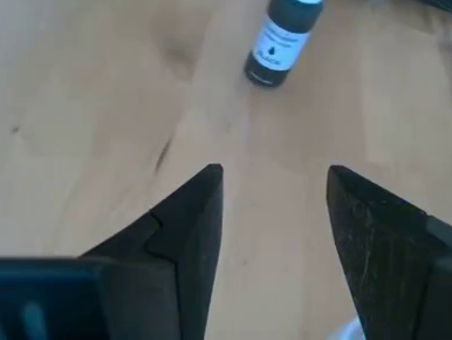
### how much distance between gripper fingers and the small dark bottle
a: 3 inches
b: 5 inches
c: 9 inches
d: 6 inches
d

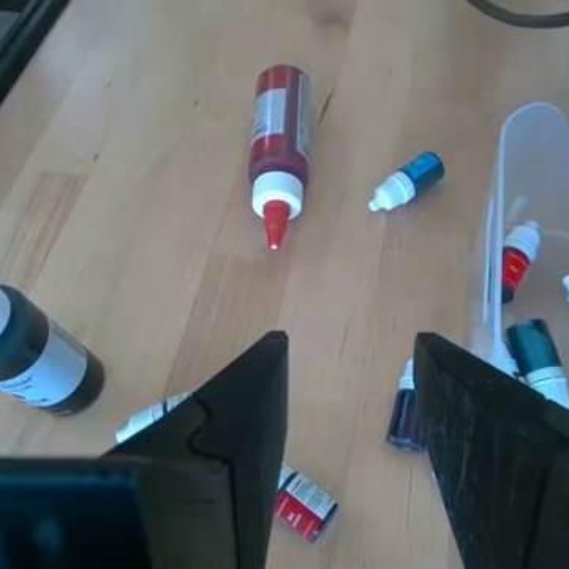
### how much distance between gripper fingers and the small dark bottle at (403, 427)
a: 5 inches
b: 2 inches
a

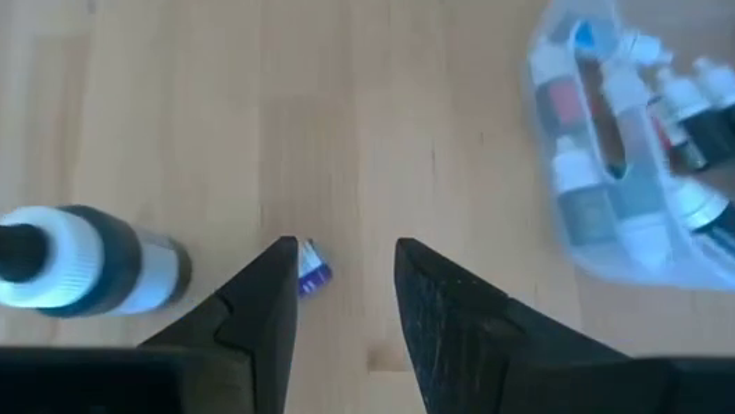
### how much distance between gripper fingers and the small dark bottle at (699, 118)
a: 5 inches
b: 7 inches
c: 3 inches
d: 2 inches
b

